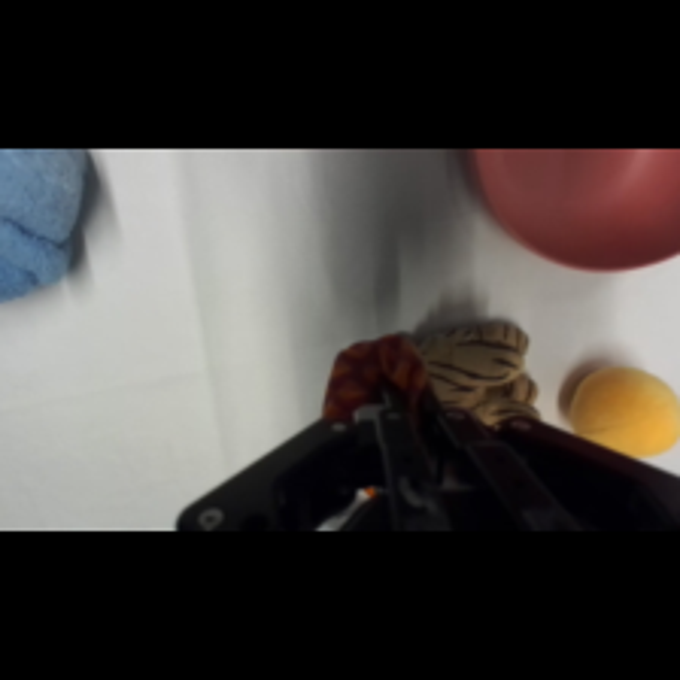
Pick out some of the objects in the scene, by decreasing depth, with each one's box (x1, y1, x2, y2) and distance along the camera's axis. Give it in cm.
- red bowl: [474, 149, 680, 270], 26.1 cm
- yellow ball: [571, 367, 680, 458], 25.5 cm
- tiger striped plush toy: [419, 322, 540, 428], 23.0 cm
- blue towel: [0, 149, 88, 301], 22.8 cm

